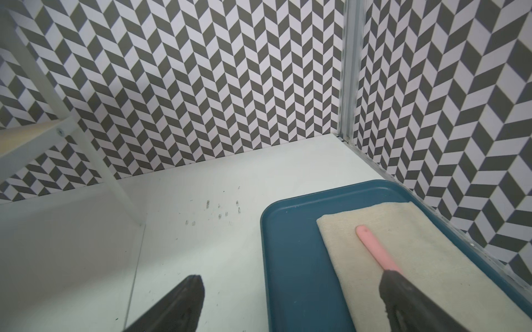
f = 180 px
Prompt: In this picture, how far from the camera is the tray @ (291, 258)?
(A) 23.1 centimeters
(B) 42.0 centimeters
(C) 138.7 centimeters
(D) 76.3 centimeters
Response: A

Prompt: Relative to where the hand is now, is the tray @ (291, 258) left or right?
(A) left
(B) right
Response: B

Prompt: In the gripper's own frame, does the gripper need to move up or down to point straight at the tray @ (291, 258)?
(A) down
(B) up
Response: A

